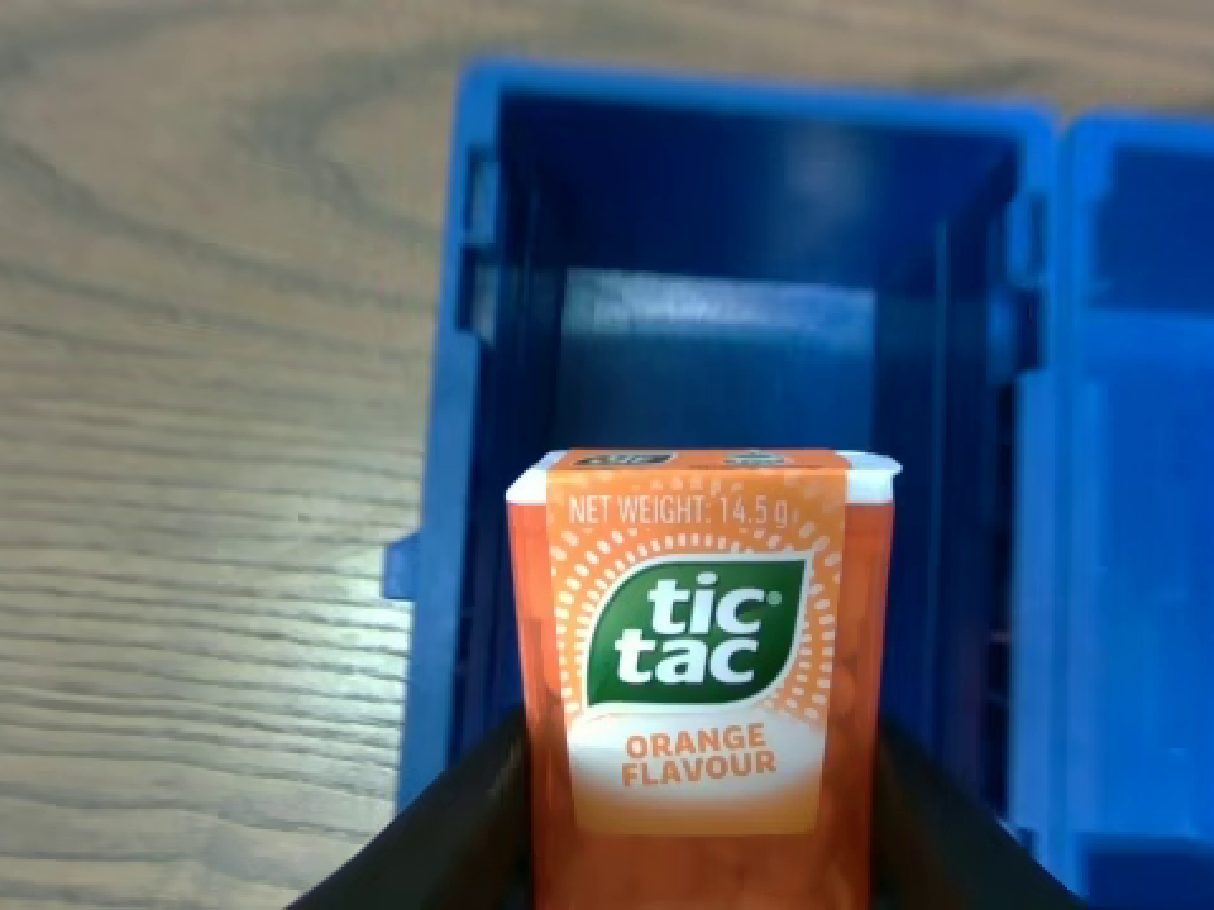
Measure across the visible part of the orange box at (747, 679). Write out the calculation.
True size: about 3.4 cm
Endpoints: (524, 679), (878, 679)
Size in the image = 878 - 524 = 354 px
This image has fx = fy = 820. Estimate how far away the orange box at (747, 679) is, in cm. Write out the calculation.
Depth = focal length * true size / size in the image = 820 * 3.4 / 354 = 7.9 cm
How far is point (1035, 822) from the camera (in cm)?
12.1
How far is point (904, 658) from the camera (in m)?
0.173
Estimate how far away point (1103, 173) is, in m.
0.134
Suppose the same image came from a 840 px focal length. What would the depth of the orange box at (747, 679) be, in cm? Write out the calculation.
Depth = focal length * true size / size in the image = 840 * 3.4 / 354 = 8.1 cm
